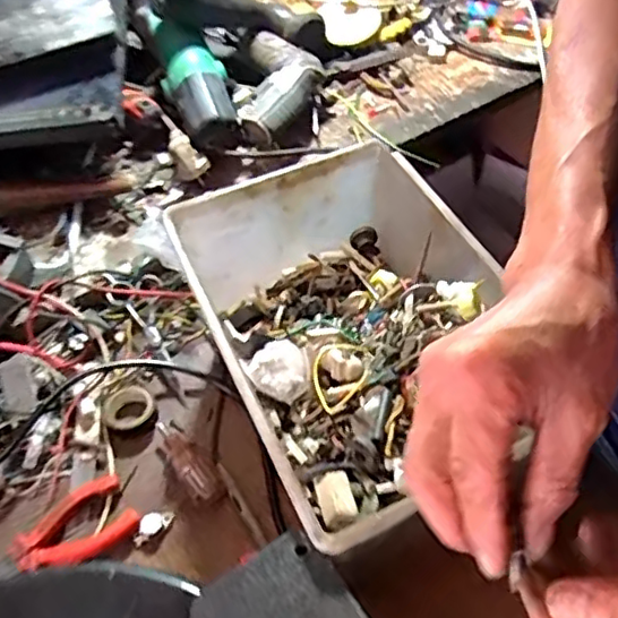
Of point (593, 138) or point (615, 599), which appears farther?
point (593, 138)

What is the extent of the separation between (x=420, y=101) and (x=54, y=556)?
590mm

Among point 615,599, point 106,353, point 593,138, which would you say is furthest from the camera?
point 106,353

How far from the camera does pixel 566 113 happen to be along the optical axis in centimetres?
37.2

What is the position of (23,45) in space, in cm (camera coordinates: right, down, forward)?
(-27.1, -24.9, 67.3)

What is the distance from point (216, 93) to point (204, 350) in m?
0.264

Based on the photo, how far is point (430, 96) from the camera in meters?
0.792

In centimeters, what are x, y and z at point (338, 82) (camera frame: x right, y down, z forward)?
(3.5, -26.4, 81.1)

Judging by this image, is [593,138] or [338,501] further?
[338,501]

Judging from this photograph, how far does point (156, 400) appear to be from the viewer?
0.598 metres

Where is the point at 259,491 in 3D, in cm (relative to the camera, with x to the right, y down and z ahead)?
(-3.9, 14.5, 54.7)

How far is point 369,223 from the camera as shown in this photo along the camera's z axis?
0.624 metres

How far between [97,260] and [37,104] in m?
0.158

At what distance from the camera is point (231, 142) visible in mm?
714

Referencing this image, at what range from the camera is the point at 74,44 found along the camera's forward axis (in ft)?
2.209

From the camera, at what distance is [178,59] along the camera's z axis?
2.364 feet

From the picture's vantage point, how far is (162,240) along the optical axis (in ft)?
2.109

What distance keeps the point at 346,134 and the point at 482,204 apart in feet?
2.817

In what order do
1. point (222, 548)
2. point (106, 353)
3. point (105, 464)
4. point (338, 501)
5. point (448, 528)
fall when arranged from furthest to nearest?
point (106, 353)
point (105, 464)
point (222, 548)
point (338, 501)
point (448, 528)

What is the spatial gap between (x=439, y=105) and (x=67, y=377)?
19.32 inches

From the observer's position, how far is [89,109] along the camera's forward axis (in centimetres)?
65.9

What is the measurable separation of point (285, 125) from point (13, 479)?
0.413 metres

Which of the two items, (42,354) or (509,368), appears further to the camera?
(42,354)
